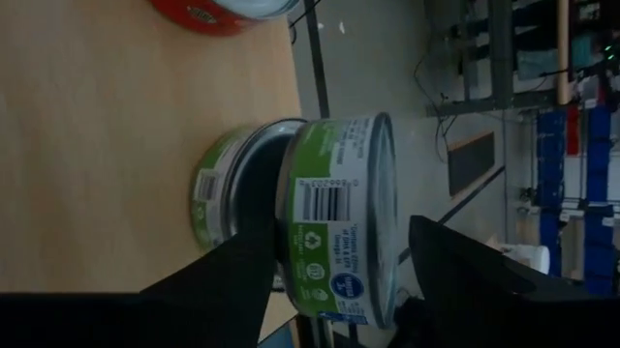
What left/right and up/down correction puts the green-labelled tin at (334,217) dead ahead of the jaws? Left 4 mm / up 9 mm.
